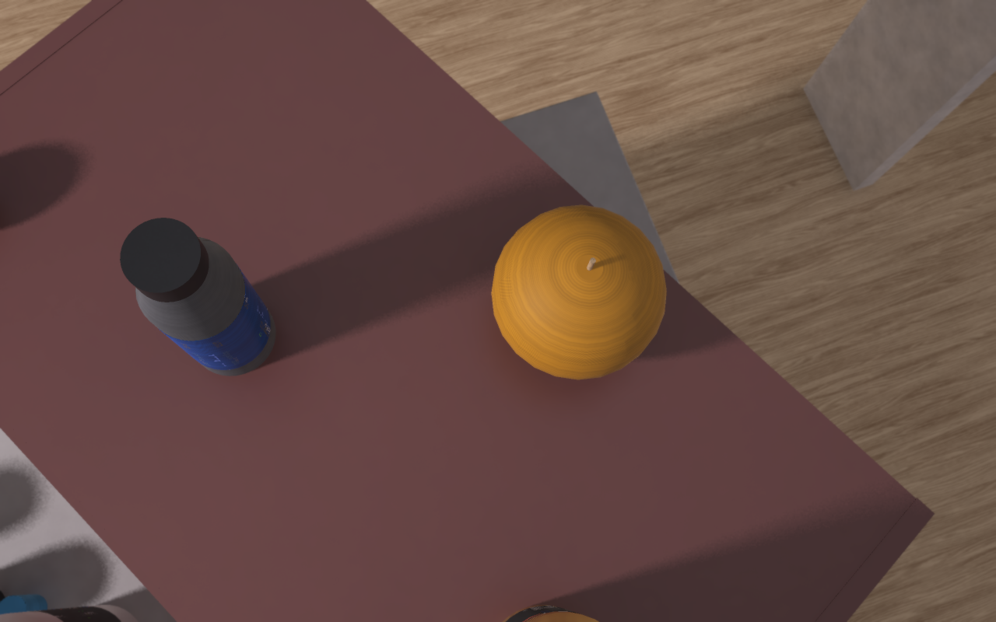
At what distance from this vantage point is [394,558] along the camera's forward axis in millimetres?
456

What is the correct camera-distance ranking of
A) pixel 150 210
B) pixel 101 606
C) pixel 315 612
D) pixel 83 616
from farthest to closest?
pixel 101 606, pixel 83 616, pixel 150 210, pixel 315 612

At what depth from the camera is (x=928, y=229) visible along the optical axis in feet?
5.484

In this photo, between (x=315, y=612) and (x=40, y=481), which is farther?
(x=40, y=481)

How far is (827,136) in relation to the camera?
1703 millimetres

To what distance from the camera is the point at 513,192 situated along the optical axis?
0.509 metres

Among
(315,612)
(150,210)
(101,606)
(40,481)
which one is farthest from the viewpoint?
(40,481)

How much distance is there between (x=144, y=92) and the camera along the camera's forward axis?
20.23 inches

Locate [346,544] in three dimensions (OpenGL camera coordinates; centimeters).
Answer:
(-7.2, -11.2, -45.6)

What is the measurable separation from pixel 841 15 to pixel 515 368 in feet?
5.097

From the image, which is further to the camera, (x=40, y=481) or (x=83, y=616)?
(x=40, y=481)

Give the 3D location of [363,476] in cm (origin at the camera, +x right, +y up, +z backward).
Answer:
(-6.6, -8.1, -46.5)

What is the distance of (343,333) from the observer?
0.484 m

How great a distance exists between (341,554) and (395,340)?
0.354ft

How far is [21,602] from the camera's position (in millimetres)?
792

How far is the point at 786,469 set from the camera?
1.563 ft

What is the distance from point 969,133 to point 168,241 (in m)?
1.705

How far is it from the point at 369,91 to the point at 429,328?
0.452 feet

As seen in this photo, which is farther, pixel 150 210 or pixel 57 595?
pixel 57 595

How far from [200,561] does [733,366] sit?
0.917 ft

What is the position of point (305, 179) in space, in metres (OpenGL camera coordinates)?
(-0.102, 0.069, -0.505)

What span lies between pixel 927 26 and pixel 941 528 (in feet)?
2.569

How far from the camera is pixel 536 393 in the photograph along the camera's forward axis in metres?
0.480
